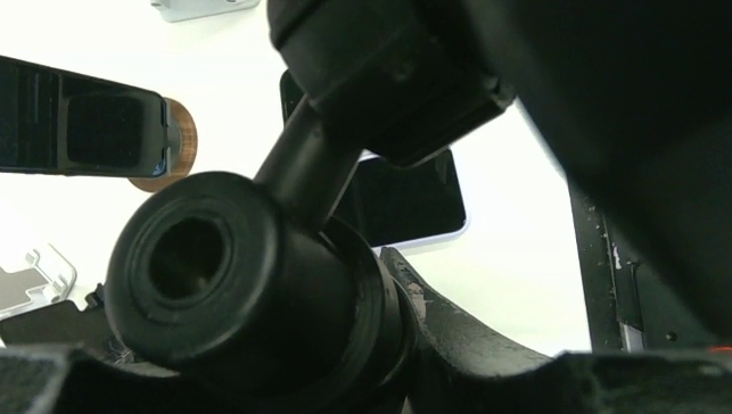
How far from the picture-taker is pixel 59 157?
0.334 m

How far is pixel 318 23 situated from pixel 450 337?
0.056 metres

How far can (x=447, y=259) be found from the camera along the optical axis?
1.250 ft

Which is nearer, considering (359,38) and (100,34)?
(359,38)

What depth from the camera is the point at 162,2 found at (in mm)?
455

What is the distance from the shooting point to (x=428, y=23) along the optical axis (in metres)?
0.066

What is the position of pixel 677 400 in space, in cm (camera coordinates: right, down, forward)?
(2.1, 1.3, 3.4)

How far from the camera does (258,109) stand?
17.11 inches

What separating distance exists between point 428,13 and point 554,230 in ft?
1.054

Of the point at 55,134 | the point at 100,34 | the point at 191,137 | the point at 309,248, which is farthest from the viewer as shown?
the point at 100,34

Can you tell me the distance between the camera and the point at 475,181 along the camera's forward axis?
1.231 ft

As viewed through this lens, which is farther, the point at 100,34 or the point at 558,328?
the point at 100,34

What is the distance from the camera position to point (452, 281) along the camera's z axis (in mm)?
379

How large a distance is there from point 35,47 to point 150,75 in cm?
17.4

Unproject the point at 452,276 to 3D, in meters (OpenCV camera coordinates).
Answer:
(0.065, 0.053, 0.379)

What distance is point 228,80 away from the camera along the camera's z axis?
1.460ft

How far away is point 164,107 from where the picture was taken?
418mm

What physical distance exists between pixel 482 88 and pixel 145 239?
4.9 cm

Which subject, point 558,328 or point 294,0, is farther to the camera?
point 558,328

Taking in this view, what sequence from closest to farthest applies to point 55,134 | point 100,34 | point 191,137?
point 55,134, point 191,137, point 100,34

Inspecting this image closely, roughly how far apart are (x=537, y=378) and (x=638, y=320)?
357mm

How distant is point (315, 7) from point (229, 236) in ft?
0.116

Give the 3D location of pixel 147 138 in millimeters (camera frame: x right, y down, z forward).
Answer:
(-185, -58, 405)
